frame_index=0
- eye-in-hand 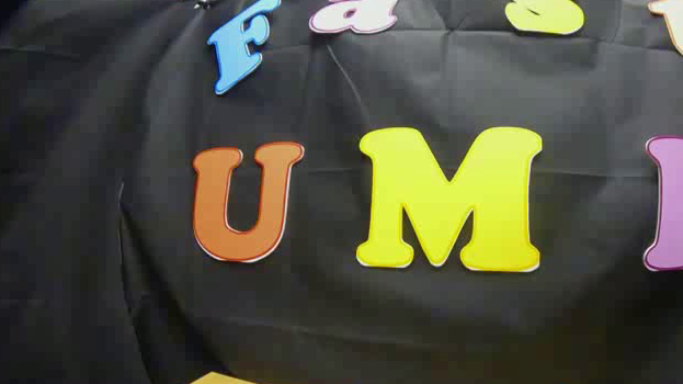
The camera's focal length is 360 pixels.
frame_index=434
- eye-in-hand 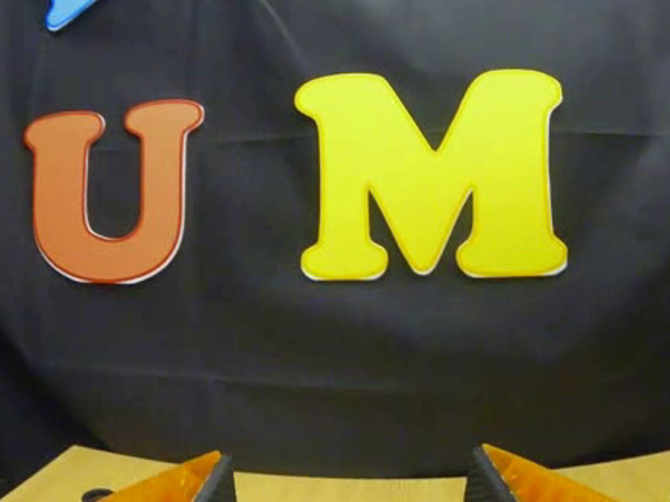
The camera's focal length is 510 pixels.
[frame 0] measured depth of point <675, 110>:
47 centimetres
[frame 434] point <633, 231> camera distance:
56 centimetres
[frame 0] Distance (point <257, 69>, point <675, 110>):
98 centimetres
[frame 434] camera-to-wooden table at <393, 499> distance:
60 centimetres
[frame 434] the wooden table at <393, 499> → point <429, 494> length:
5 centimetres
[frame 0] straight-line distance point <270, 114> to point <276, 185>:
20 centimetres
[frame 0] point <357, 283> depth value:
64 centimetres
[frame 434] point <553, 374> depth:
60 centimetres
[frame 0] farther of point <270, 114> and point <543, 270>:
Point <270, 114>
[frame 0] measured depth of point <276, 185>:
75 centimetres
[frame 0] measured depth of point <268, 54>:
85 centimetres
